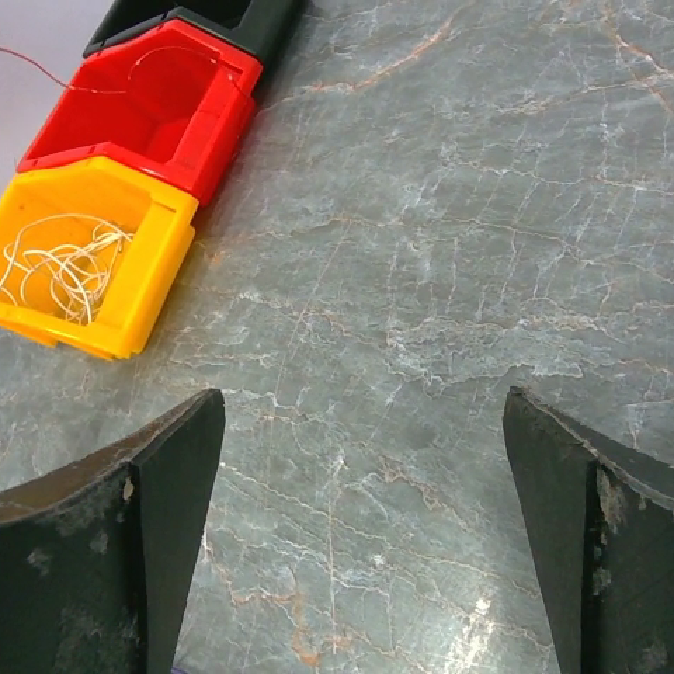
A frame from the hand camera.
Turning the picture 90 degrees anticlockwise into portrait, which half would hold the red bin seen at (162,104), the bottom or top? bottom
Which way should the camera pan to bring the yellow bin seen at (93,188) to the centre of the view, left or right? left
